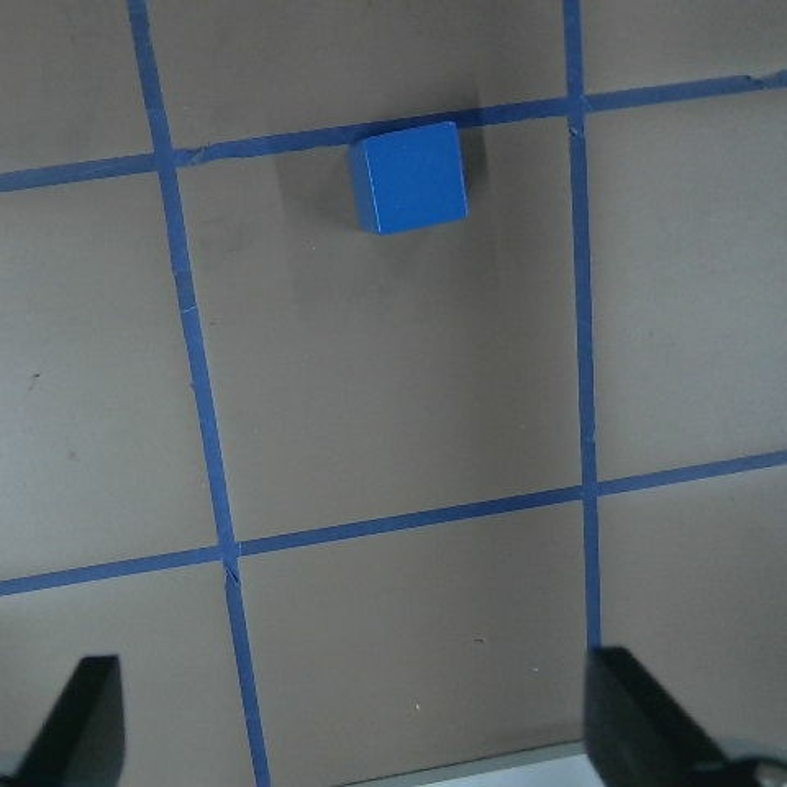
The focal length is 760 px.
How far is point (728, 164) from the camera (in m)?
0.457
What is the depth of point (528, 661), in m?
0.530
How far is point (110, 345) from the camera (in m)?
0.447
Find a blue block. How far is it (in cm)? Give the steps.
Position in the image: (407, 172)
Edges: (400, 132), (418, 227)
Apparent size = √((418 - 400)² + (227 - 132)²) = 97 px
Actual size ≈ 4.9 cm
Depth = focal length × actual size / apparent size = 760 × 4.9 / 97 = 38.4 cm
